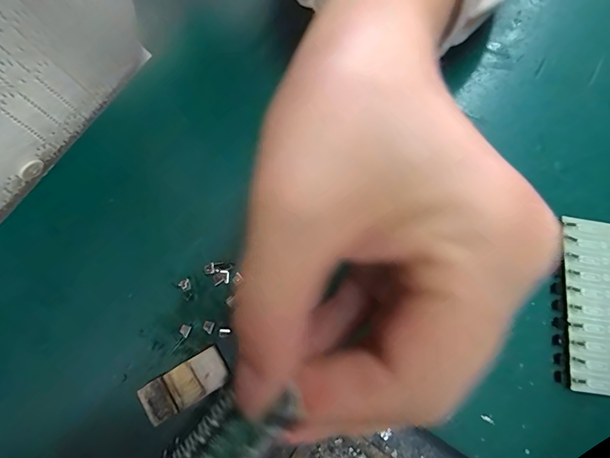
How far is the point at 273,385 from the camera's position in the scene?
9.2 cm

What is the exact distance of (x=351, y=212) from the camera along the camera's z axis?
8.6 cm

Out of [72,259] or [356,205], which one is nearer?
[356,205]

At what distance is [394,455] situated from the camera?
15.2 cm

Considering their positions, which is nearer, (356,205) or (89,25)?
(356,205)

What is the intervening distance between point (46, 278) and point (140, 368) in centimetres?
6.6

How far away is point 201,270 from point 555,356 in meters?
0.172

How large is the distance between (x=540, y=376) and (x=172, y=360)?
0.559ft

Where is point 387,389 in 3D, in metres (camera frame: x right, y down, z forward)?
(0.018, 0.035, 0.080)

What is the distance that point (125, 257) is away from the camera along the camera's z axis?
0.178 m

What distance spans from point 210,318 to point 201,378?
2.7 centimetres

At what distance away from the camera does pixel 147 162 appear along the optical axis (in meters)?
0.192

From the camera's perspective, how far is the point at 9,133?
0.623 feet

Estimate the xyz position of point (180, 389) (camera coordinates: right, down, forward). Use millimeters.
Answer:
(-57, 73, 161)

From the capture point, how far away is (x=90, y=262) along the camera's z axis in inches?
6.95

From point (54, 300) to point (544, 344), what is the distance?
0.235m

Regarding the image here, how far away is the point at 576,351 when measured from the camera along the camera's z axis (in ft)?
0.563

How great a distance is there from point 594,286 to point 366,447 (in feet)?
0.431

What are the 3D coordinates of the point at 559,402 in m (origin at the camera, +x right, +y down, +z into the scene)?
(0.114, 0.078, 0.171)

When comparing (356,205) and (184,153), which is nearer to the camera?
(356,205)

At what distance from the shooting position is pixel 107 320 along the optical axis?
170 mm

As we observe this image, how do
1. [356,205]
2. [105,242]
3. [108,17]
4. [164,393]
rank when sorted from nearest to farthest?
[356,205] < [164,393] < [105,242] < [108,17]

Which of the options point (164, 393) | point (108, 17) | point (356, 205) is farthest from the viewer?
point (108, 17)
